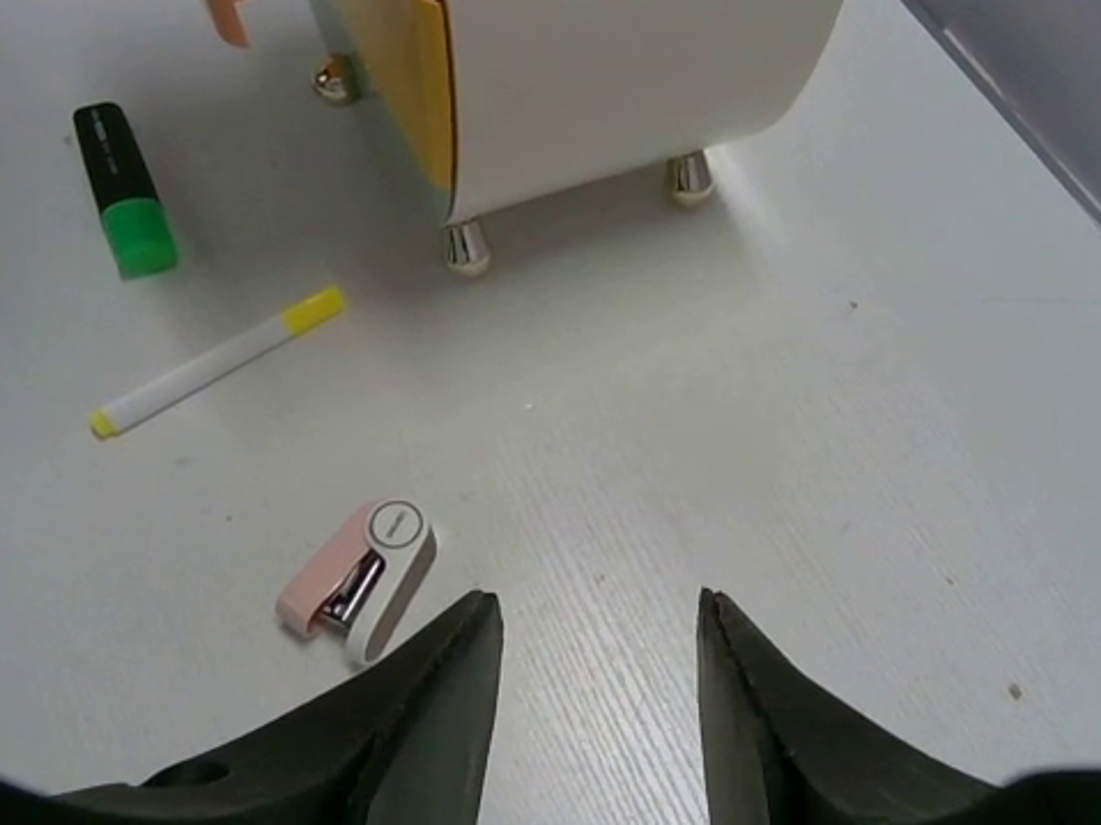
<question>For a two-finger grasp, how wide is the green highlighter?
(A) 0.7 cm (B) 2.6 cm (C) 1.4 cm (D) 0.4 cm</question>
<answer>(B) 2.6 cm</answer>
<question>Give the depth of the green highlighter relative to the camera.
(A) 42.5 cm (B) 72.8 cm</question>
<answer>(A) 42.5 cm</answer>
